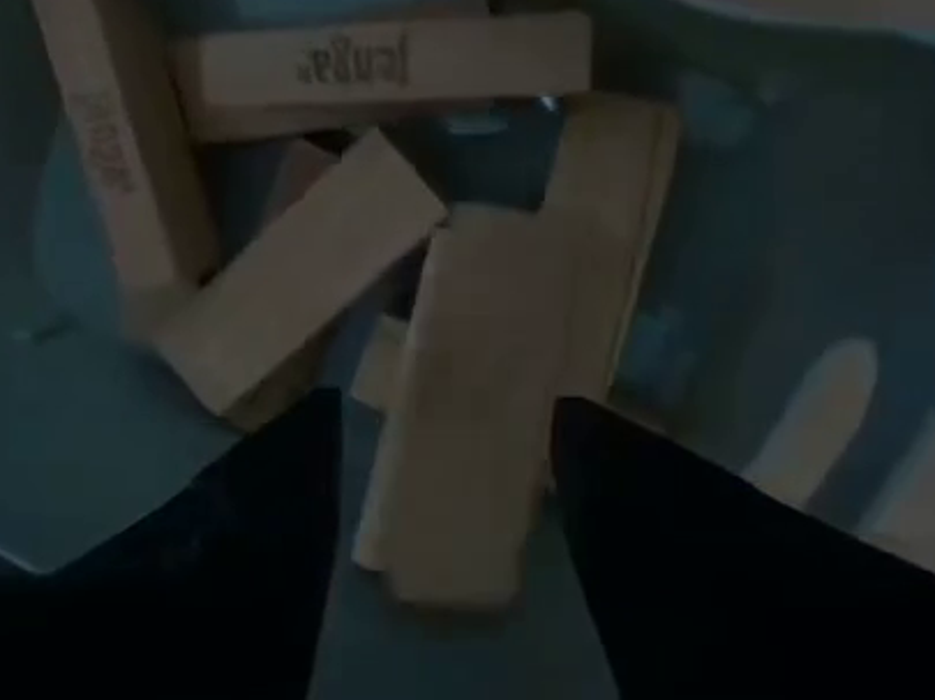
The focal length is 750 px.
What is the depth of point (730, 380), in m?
0.168
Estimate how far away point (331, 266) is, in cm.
16.3
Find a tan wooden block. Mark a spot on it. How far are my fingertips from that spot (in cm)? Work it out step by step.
Where the fingertips would meet: at (458, 415), depth ≈ 10.9 cm
Tan wooden block: at (365, 216), depth ≈ 15.8 cm
Ahead = object depth − fingertip depth = 15.8 − 10.9 = 4.9 cm
Right of the fingertips ≈ -1.5 cm
Down from the fingertips ≈ -3.3 cm
Total distance = √(ahead² + right² + down²) = √(4.9² + (-1.5)² + (-3.3)²) = 6.1 cm
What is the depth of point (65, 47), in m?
0.156
